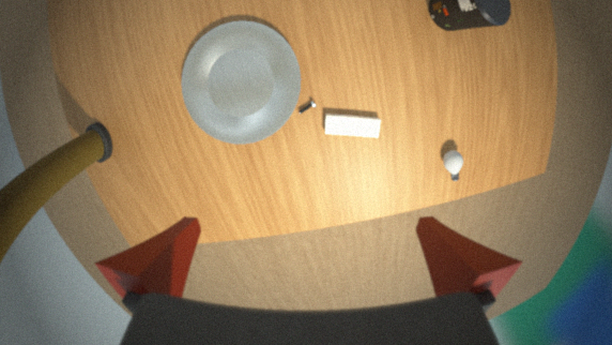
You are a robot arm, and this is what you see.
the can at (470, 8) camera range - 16.2 centimeters
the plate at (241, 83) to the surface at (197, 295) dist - 270.0 centimeters
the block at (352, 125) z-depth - 32.6 centimeters
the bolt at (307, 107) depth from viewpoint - 32.3 centimeters
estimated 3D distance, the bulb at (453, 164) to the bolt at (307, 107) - 25.8 centimeters
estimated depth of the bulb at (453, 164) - 32.6 centimeters
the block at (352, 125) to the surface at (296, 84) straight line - 10.1 centimeters
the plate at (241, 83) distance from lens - 31.2 centimeters
